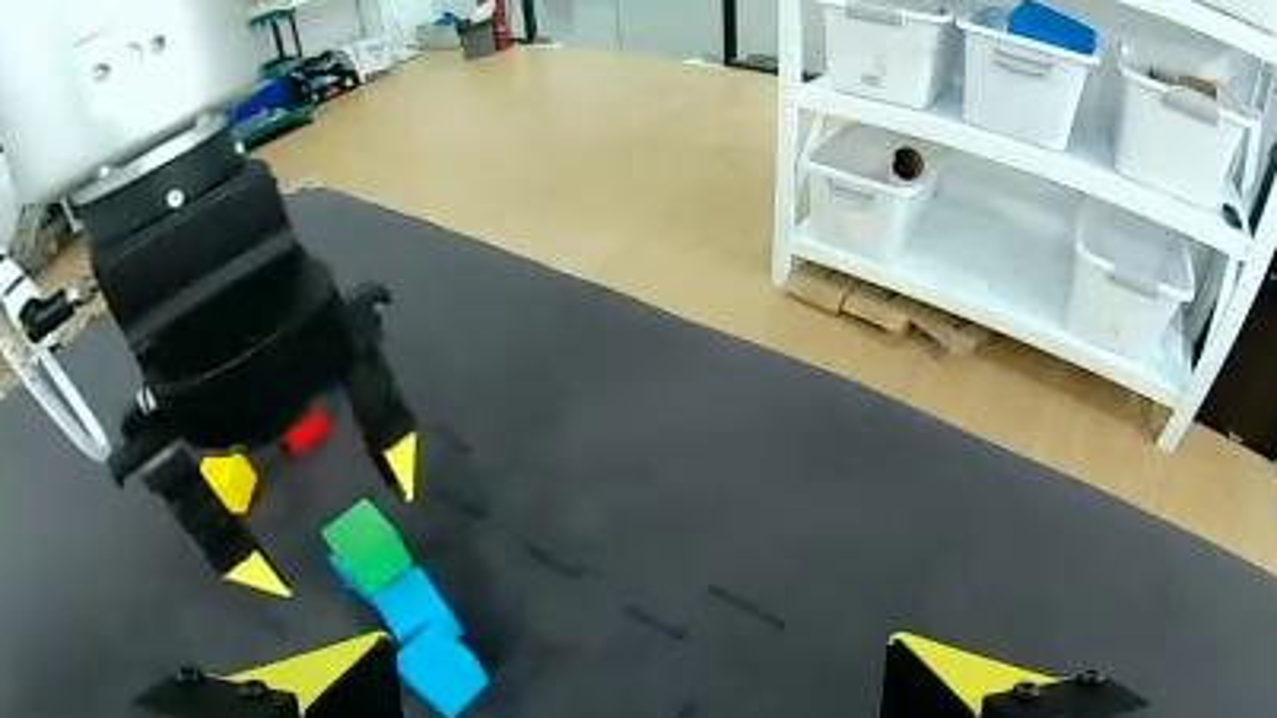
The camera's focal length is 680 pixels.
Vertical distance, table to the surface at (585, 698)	0.0 inches.
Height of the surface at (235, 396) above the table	7.9 inches.
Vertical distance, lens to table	11.9 inches.
